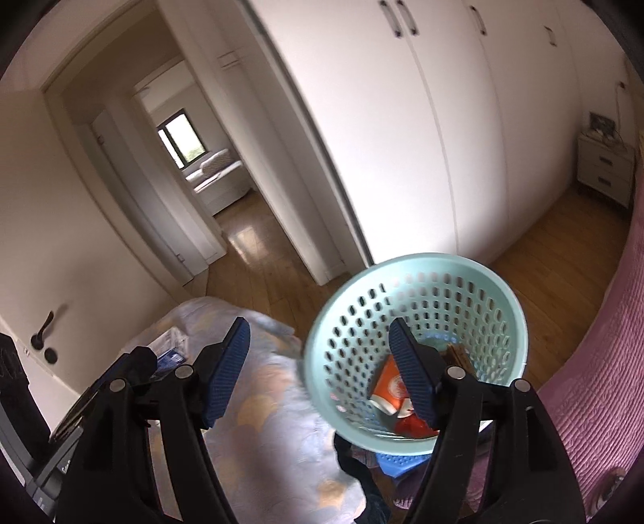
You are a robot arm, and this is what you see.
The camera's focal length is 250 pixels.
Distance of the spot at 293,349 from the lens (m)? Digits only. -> 0.353
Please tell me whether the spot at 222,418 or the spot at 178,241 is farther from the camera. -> spot at 178,241
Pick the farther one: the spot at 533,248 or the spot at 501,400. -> spot at 533,248
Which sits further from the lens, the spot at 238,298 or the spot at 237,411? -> spot at 238,298
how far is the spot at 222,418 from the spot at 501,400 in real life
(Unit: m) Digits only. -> 0.301
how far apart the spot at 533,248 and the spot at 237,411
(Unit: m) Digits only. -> 1.432
